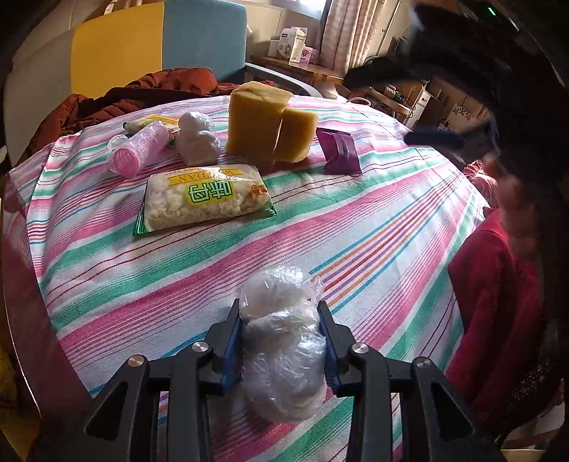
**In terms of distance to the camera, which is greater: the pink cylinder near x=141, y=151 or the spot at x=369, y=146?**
spot at x=369, y=146

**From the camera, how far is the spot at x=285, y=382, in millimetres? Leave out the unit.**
77

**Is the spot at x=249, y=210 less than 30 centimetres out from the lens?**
yes

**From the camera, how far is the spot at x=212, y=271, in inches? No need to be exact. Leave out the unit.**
5

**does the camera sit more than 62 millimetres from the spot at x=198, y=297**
yes

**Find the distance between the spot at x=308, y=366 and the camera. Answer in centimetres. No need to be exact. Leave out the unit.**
8

